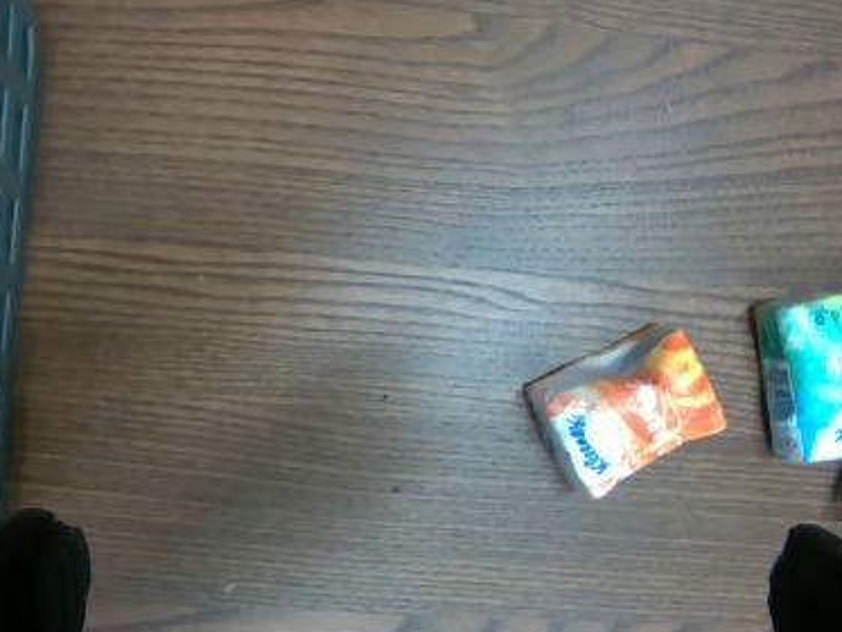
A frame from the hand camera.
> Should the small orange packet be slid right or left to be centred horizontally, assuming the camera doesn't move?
Left.
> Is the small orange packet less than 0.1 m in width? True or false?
True.
